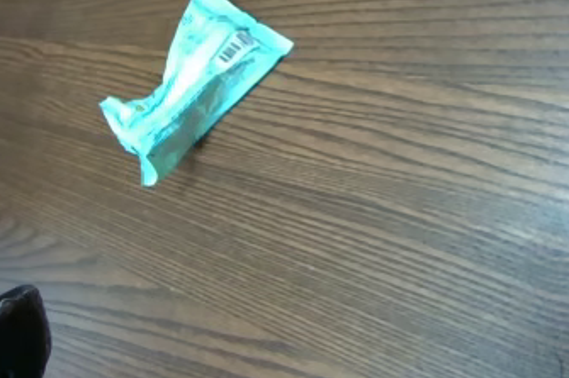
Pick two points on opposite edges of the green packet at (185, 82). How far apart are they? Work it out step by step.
Actual size: about 11.8 cm
Edges: (126, 147), (248, 15)
Size in pixels = sqrt((248 - 126)^2 + (147 - 15)^2) = 180 px
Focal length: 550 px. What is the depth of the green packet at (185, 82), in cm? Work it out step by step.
Depth = focal length * actual size / size in pixels = 550 * 11.8 / 180 = 36.1 cm
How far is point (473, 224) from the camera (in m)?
0.28
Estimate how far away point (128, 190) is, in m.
0.41
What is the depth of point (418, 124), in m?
0.30
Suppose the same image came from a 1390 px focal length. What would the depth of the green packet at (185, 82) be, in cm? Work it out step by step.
Depth = focal length * actual size / size in pixels = 1390 * 11.8 / 180 = 91.1 cm
